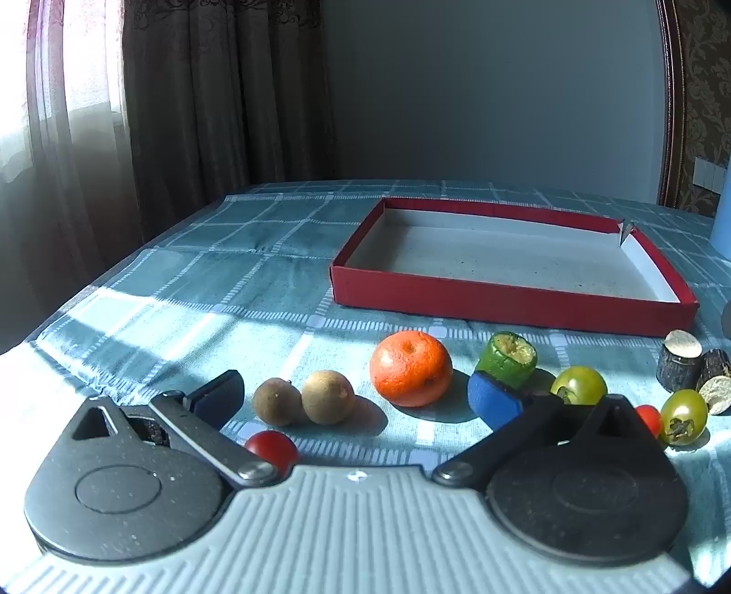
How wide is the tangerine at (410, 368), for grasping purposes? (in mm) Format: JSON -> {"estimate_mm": 44}
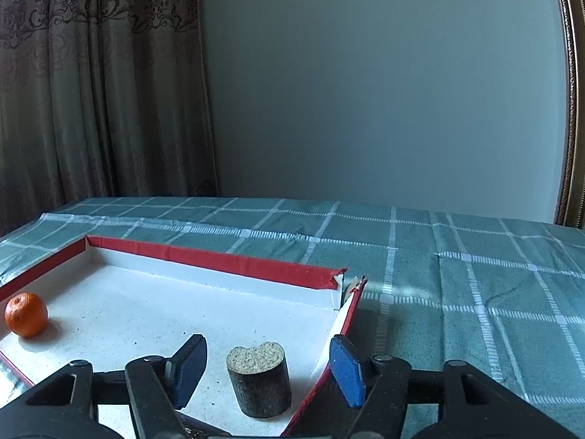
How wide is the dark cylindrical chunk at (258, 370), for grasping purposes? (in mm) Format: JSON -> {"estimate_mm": 32}
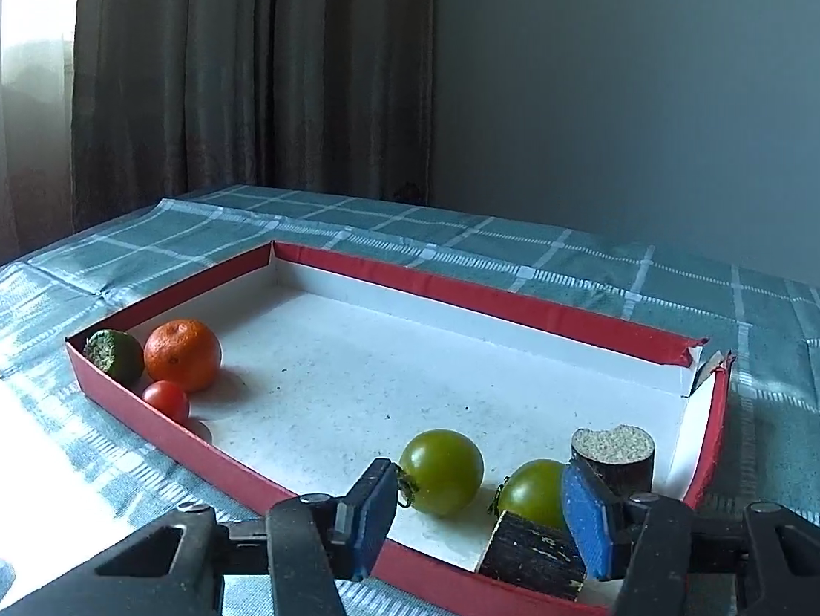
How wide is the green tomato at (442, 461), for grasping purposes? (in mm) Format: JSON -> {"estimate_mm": 29}
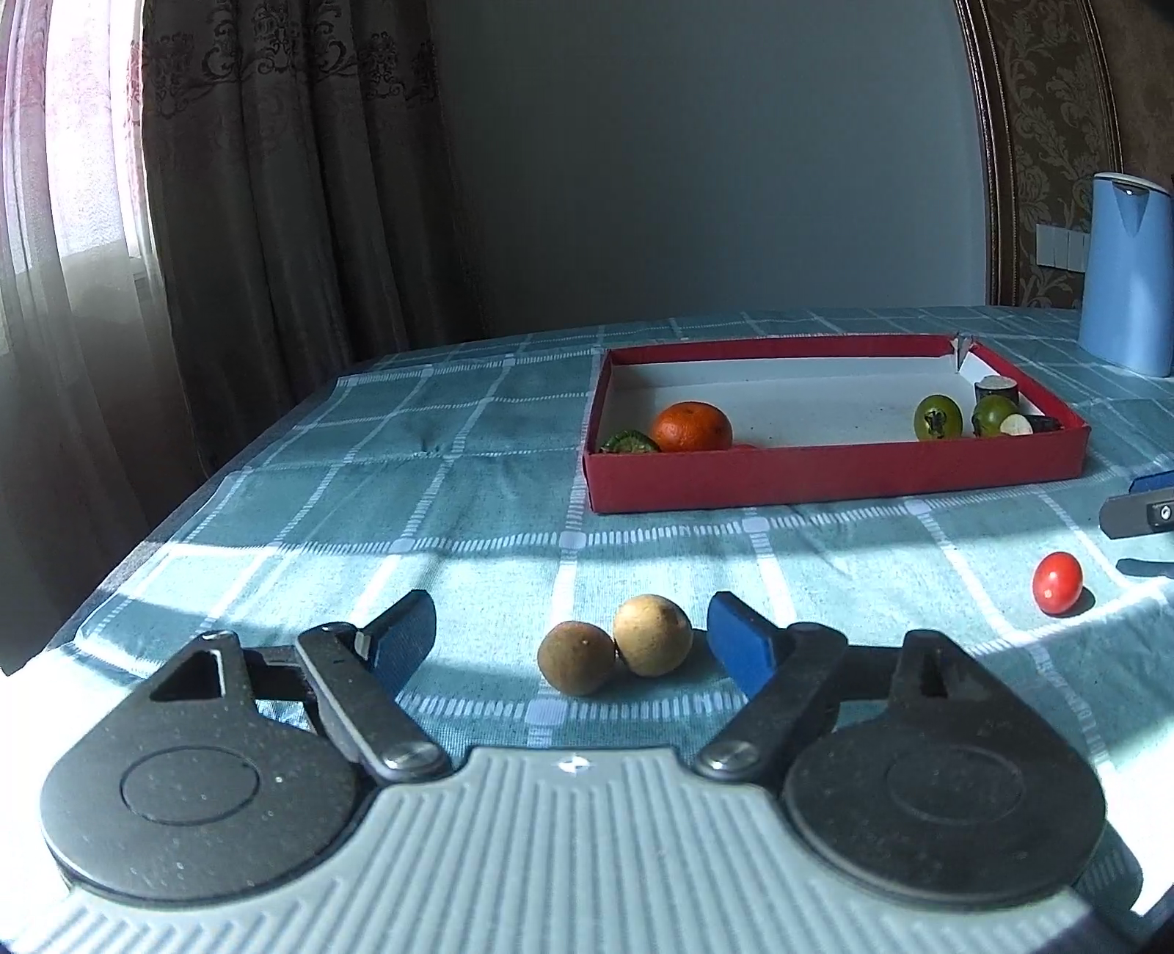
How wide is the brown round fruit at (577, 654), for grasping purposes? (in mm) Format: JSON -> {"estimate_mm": 26}
